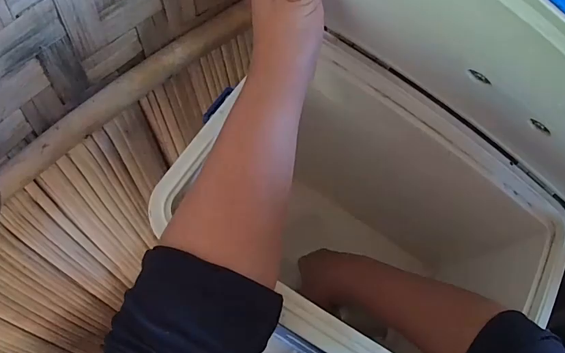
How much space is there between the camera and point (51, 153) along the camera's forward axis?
15.36 inches

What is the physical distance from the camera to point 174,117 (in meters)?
0.518

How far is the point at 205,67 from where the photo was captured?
515 mm

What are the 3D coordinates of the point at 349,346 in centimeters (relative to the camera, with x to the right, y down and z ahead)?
(5.2, 12.9, 30.0)

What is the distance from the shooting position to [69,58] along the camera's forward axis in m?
0.365

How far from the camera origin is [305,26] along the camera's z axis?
27.3cm

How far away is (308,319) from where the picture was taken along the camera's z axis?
0.991ft

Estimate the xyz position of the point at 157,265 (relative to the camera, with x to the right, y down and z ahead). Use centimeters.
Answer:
(-7.9, 5.7, 25.5)

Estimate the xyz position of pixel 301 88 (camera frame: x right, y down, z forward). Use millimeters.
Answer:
(13, -61, 290)

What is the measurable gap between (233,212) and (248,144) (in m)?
0.044

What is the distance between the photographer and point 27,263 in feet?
1.522

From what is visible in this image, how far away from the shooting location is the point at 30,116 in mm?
372

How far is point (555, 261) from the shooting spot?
35.9 cm
